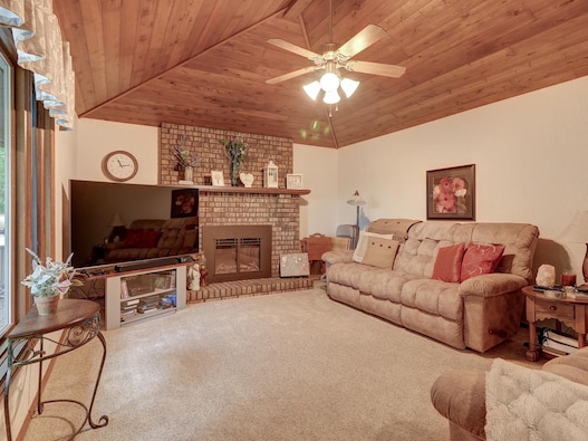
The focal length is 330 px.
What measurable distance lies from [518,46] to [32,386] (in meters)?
4.74

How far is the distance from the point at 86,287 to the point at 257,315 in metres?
2.27

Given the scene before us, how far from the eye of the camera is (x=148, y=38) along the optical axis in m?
3.04

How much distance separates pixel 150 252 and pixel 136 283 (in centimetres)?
58

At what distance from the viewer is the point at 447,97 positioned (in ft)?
13.5

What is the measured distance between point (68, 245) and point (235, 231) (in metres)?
2.42

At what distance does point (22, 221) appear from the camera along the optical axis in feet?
6.56

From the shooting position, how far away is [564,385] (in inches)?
34.0

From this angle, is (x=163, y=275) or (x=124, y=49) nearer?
(x=124, y=49)

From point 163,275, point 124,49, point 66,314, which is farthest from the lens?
point 163,275

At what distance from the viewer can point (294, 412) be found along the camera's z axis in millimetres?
2011

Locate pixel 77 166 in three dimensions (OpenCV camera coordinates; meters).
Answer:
(-2.96, -0.73, 4.38)

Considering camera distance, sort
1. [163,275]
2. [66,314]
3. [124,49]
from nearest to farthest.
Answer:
[66,314] < [124,49] < [163,275]

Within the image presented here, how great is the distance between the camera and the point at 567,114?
3320mm

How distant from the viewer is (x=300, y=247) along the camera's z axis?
19.2ft

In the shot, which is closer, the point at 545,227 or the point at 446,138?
the point at 545,227

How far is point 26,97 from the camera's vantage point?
2.02m

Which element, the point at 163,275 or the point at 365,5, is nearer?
the point at 365,5

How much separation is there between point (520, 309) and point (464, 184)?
169 centimetres

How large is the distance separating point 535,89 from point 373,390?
3.49 m

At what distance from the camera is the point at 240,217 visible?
5.34m

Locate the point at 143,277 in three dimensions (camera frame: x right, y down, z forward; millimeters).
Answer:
(-1964, 740, 4195)

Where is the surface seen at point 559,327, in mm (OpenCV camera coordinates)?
(2355, 951, 2978)
